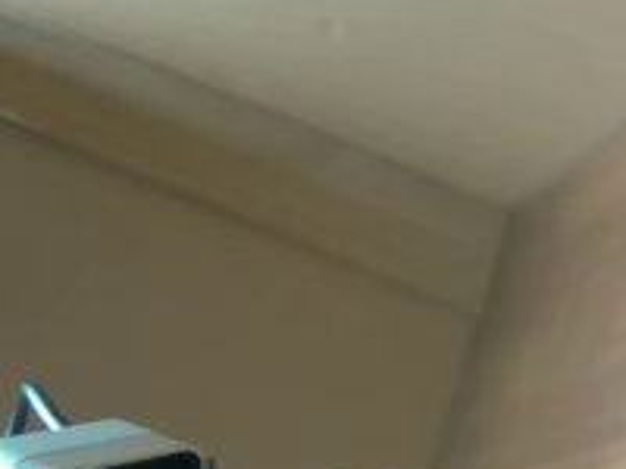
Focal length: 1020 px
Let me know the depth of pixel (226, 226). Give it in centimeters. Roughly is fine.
94
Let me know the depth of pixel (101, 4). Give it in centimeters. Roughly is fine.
87
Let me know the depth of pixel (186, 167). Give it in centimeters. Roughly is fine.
94
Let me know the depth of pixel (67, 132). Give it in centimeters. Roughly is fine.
93
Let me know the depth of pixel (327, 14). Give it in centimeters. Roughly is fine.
78
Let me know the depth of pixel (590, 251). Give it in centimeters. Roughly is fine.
77
